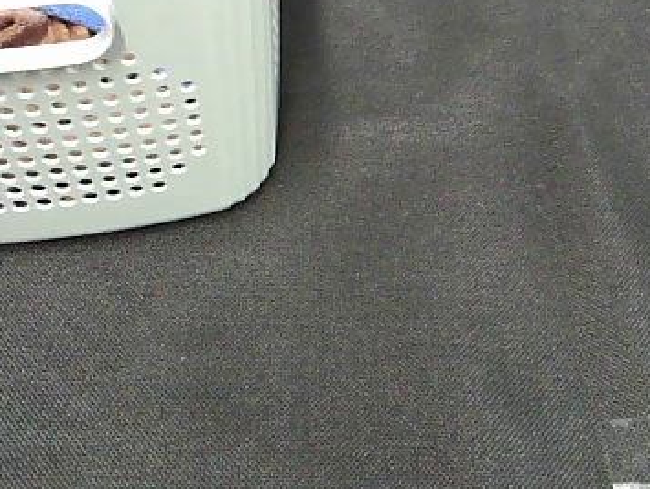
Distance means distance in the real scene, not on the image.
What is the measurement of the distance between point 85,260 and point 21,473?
0.338 feet

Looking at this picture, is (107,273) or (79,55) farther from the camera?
(107,273)

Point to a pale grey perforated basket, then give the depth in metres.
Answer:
[191,46], 0.346 metres

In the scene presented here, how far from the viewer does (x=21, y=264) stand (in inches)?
17.02

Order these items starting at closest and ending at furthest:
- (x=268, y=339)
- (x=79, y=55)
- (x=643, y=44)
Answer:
(x=79, y=55)
(x=268, y=339)
(x=643, y=44)

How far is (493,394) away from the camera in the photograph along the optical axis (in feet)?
1.284

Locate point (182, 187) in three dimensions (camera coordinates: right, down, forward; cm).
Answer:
(-6.6, -2.6, 41.9)

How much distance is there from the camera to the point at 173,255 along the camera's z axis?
435 millimetres

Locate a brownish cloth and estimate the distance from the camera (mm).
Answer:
(10, 26), 450 mm

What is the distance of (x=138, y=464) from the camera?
376 mm

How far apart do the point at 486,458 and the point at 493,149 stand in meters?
0.168

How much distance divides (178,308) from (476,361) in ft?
0.447

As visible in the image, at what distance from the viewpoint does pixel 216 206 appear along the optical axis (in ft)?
1.445

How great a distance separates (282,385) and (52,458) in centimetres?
9.8

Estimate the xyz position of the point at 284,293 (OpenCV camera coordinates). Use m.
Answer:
(-0.019, 0.023, 0.422)

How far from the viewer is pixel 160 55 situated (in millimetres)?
344

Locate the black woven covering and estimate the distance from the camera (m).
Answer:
[506,136], 0.477 m

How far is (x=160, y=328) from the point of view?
41.2 centimetres

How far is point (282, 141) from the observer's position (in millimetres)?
475

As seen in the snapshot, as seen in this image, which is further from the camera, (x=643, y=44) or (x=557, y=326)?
(x=643, y=44)
